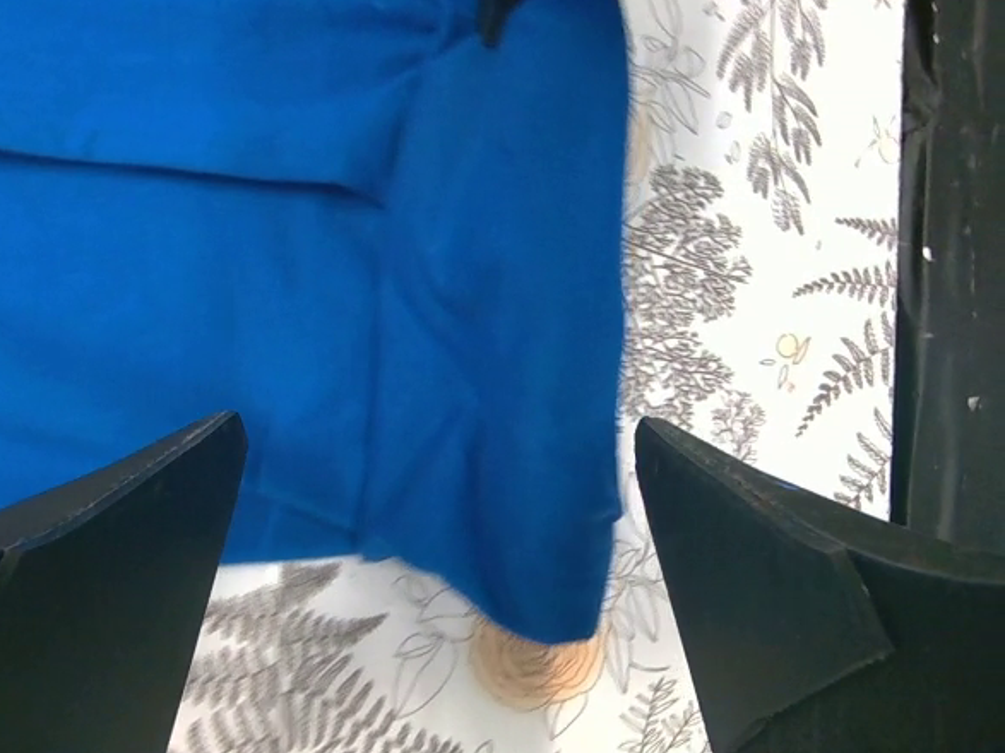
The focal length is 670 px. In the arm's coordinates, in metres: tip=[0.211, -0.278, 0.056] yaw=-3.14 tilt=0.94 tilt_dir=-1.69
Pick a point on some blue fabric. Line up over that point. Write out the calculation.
Blue fabric: pixel (238, 171)
Where the gripper would land: (420, 423)
Error right in the image ~ -0.048 m
Error up in the image ~ 0.065 m
Image right, in the arm's axes = (cos(yaw), sin(yaw)) = (cos(-3.14), sin(-3.14)) = (-1.000, -0.002)
Image up, in the arm's axes = (-sin(yaw), cos(yaw)) = (0.002, -1.000)
Move = error right * image right + error up * image up = -0.048 * (-1.000, -0.002) + 0.065 * (0.002, -1.000) = (0.048, -0.065) m
Goal = tip + move = (0.211, -0.278) + (0.048, -0.065) = (0.259, -0.343) m
Length of the move = sqrt(0.048**2 + (-0.065)**2) = 0.081 m
Lined up to begin with (within 0.02 m)? 0.081 >= 0.02, so no
